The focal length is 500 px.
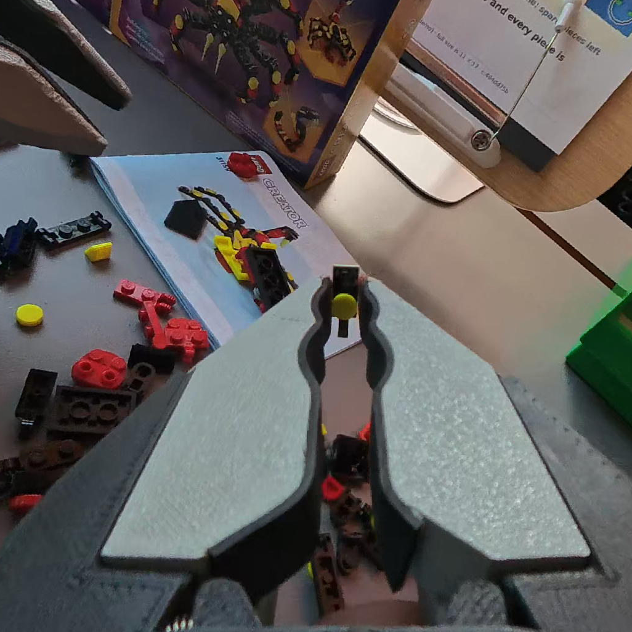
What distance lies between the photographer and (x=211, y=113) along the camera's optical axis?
0.310 metres

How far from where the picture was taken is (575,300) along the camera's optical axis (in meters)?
0.372

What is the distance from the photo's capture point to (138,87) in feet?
0.975

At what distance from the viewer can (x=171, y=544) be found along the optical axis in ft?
0.217

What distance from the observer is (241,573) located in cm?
6.7

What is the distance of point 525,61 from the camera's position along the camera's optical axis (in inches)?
11.35

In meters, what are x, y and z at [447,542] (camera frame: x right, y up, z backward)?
(0.018, -0.031, -0.065)

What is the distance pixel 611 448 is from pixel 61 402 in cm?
28.2

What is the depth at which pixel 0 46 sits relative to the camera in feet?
0.393

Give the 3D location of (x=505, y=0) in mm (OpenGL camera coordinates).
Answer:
(112, 183, -287)

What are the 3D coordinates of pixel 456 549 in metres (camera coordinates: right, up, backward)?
(0.019, -0.031, -0.064)

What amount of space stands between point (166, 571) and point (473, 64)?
316mm

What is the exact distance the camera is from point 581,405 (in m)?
0.291

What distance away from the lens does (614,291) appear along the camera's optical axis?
40.1cm
